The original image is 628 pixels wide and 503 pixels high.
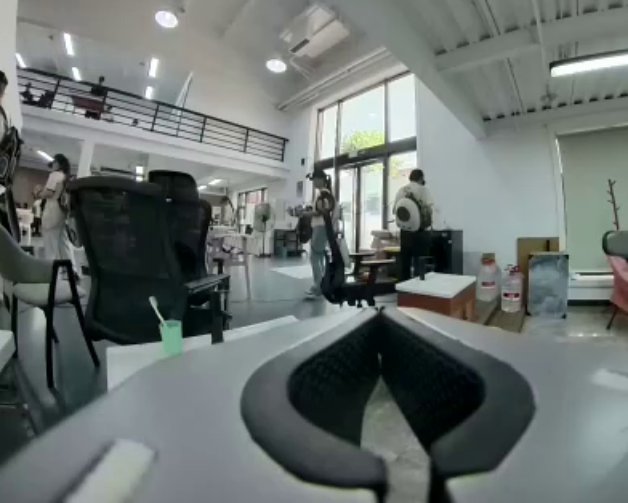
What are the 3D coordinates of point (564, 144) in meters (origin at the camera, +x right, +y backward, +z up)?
(3.732, -2.143, 1.434)

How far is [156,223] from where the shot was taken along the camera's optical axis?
74.6 centimetres

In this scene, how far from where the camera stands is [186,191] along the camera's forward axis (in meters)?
1.376

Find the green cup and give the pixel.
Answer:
(170, 335)

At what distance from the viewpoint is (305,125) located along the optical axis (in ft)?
22.519

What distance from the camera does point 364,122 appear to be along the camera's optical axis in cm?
544.2

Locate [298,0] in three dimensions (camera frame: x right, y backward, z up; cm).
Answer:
(-73.4, -363.5, 531.5)

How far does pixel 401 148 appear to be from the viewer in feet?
15.093

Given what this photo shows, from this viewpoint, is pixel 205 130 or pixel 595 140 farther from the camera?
pixel 205 130

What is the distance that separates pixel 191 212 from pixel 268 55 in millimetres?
6840

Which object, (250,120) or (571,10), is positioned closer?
(571,10)

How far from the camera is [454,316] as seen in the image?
1.410m

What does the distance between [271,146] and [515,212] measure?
22.346 ft

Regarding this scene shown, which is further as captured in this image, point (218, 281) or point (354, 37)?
point (354, 37)

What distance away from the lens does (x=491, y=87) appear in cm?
196.6

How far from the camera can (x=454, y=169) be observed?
11.429 ft

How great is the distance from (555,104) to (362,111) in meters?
4.519

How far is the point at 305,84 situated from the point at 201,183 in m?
4.433
